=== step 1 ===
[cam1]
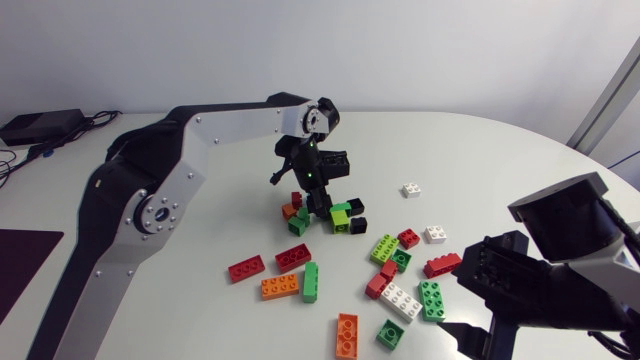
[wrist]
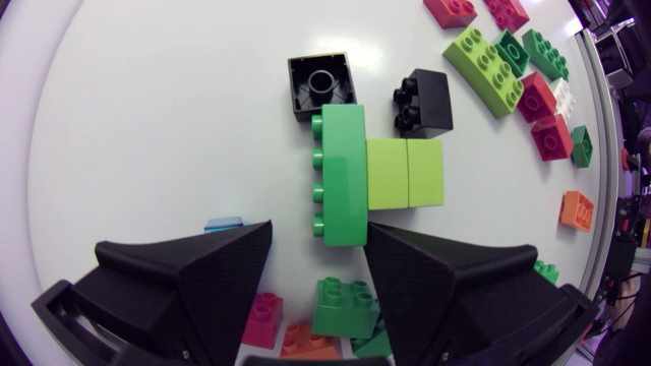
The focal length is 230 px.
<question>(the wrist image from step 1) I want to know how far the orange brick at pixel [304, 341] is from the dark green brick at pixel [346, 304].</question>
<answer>Roughly 0.038m in a straight line.</answer>
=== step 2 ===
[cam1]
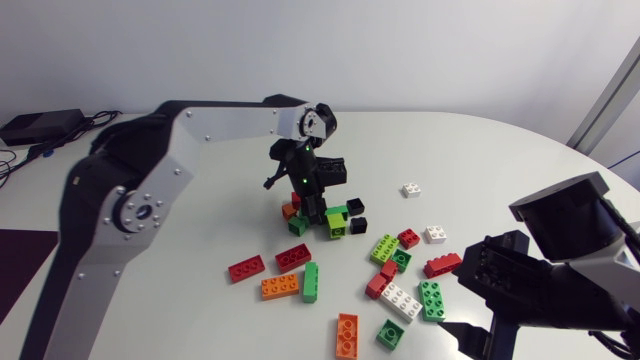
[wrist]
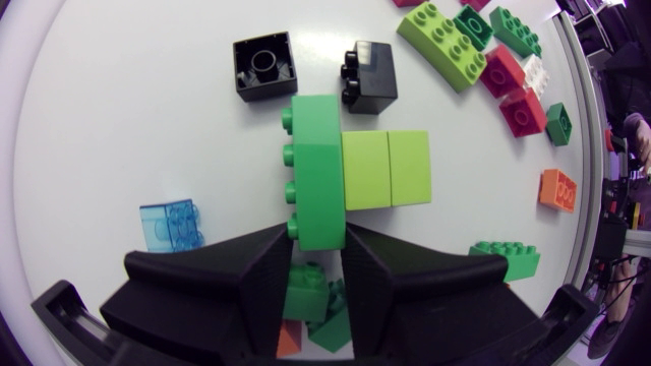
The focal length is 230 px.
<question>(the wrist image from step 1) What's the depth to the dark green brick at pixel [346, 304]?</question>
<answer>The depth is 0.097m.</answer>
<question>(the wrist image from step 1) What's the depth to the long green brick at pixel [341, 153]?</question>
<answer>It's roughly 0.112m from the lens.</answer>
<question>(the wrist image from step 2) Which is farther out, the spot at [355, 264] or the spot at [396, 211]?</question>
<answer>Probably the spot at [396, 211].</answer>
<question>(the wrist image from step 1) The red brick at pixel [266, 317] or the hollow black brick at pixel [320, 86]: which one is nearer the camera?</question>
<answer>The red brick is nearer the lens.</answer>
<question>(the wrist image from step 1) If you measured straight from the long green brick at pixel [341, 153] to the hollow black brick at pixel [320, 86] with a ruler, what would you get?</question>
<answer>Around 0.038m.</answer>
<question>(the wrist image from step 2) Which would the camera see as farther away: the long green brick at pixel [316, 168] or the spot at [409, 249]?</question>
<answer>My answer is the long green brick at pixel [316, 168].</answer>
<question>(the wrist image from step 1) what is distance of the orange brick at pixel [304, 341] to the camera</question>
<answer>Maybe 0.102m.</answer>
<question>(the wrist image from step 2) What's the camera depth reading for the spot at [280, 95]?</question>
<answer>Approximately 0.130m.</answer>
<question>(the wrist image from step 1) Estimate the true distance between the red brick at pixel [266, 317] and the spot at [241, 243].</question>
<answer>approx 0.046m</answer>
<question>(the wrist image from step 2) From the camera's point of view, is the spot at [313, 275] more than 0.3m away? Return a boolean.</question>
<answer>False</answer>
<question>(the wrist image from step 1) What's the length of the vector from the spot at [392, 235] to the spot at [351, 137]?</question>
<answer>It's about 0.050m.</answer>
